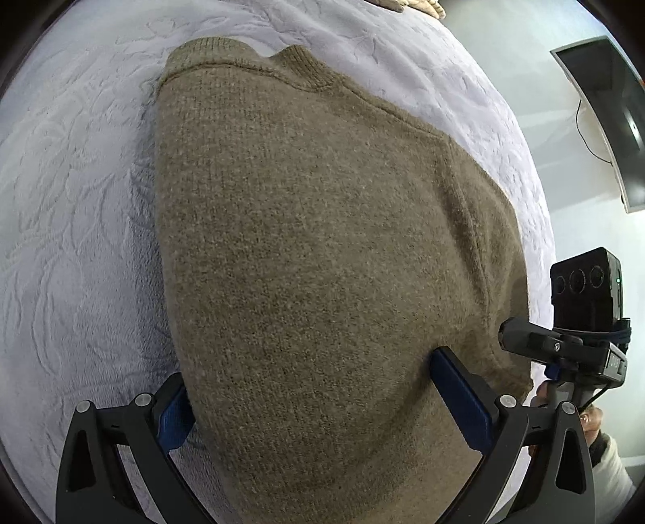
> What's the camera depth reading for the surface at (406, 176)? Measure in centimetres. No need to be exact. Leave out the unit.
12
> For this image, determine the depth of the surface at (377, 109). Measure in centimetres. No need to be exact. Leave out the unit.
12
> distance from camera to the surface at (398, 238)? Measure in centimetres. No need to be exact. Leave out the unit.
11
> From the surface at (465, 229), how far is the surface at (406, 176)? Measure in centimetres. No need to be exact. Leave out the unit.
5
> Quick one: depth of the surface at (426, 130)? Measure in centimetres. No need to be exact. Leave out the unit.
13
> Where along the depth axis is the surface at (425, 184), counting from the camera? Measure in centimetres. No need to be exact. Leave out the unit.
12
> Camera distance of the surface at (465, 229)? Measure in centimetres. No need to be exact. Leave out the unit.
13
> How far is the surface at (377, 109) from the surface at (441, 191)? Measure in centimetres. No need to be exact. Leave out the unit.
6
